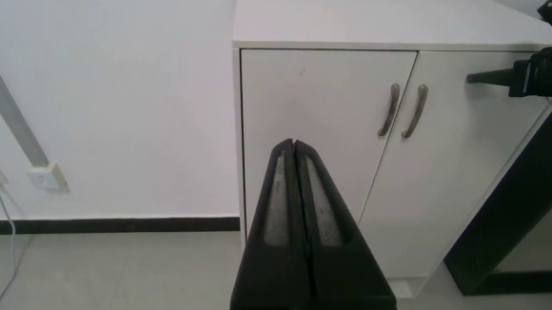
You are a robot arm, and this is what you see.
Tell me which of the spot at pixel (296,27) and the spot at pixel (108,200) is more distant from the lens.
the spot at pixel (108,200)
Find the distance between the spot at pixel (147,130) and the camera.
~845 mm
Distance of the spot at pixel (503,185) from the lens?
~814 mm
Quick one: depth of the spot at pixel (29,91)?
~754 mm
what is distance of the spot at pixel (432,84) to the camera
~496 mm
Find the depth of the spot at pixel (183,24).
~686 mm
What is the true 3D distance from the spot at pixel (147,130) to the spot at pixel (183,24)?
~309 mm
